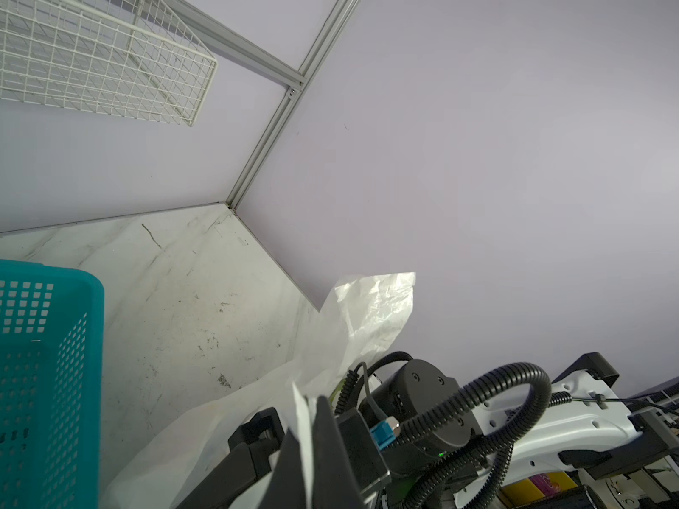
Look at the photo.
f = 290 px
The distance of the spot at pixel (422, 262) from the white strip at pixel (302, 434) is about 699 mm.
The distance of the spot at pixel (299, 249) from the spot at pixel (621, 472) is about 710 mm.
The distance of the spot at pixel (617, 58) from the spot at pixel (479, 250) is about 383 mm.
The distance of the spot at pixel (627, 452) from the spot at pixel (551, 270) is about 410 mm.
